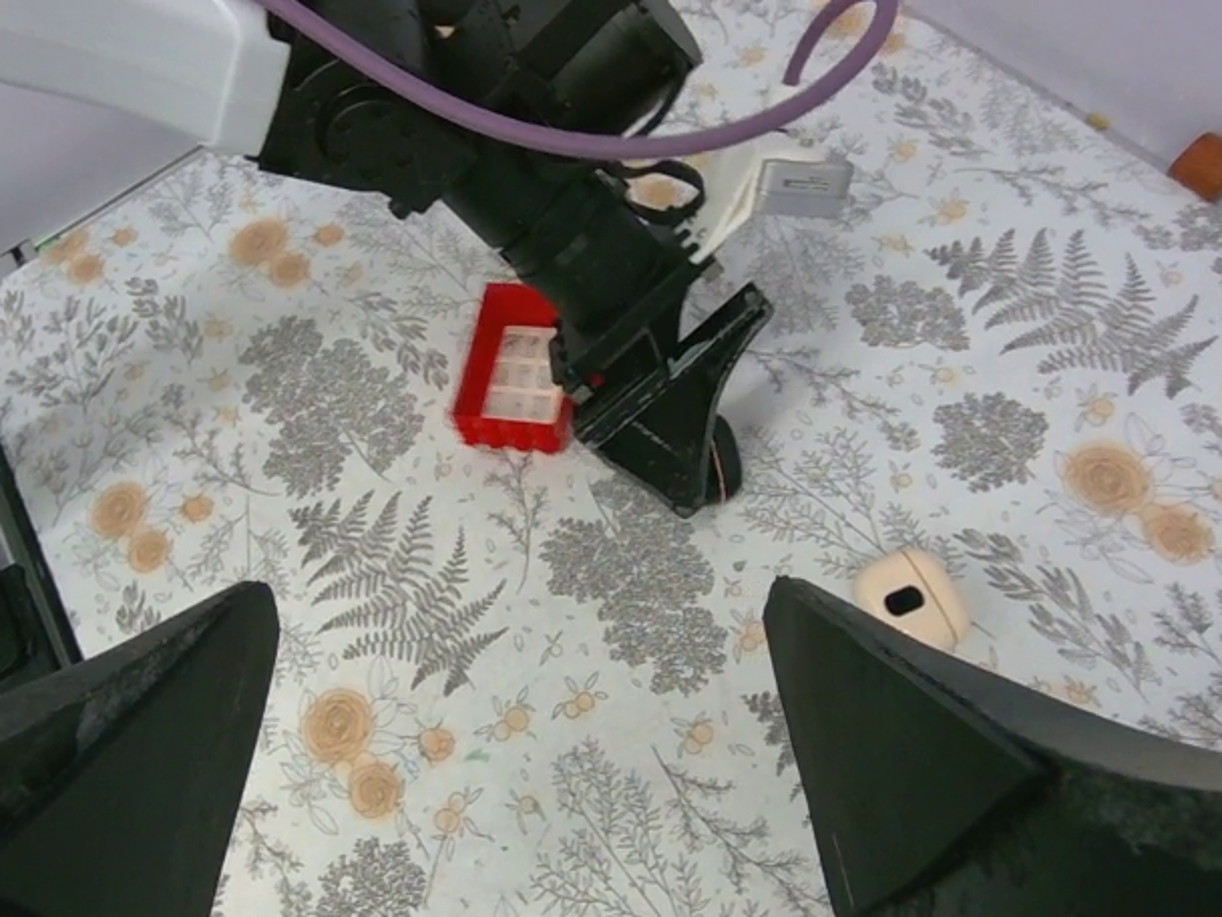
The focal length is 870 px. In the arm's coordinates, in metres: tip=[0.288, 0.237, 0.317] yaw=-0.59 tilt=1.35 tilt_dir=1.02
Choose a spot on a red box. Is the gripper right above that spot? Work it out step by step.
Red box: at (513, 407)
Where the gripper would land: (643, 815)
Gap right in the picture ≈ -0.064 m
Gap up in the picture ≈ 0.234 m
Picture right, in the arm's axes = (cos(yaw), sin(yaw)) = (cos(-0.59), sin(-0.59)) = (0.831, -0.556)
Picture up, in the arm's axes = (-sin(yaw), cos(yaw)) = (0.556, 0.831)
Move = gap right × picture right + gap up × picture up = -0.064 × (0.831, -0.556) + 0.234 × (0.556, 0.831) = (0.077, 0.230) m
Goal = tip + move = (0.288, 0.237) + (0.077, 0.230) = (0.365, 0.467) m
Distance to move = √(0.077² + 0.230²) = 0.243 m
Lined up (within 0.02 m)? 0.243 ≥ 0.02, so no
